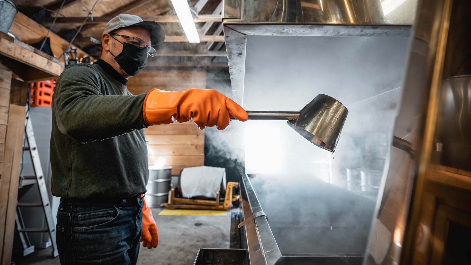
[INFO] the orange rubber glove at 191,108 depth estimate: 0.595 metres
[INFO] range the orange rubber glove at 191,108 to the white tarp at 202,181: 2.554 metres
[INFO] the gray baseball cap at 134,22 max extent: 0.286 metres
